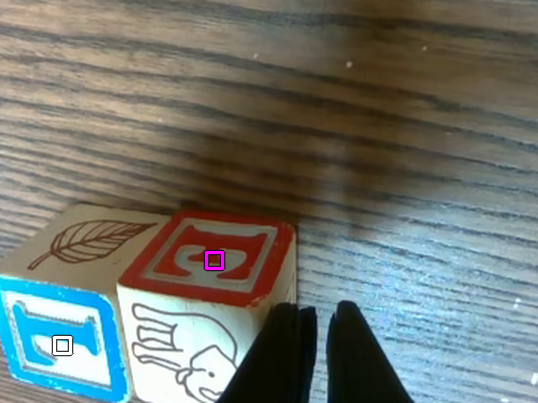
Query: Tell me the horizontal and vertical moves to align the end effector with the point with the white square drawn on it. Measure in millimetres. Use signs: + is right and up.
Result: (-49, -7)
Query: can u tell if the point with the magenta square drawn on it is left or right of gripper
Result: left
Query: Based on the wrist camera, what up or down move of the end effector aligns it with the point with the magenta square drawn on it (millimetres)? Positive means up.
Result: 10
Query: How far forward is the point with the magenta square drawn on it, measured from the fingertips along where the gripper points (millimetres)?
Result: 9
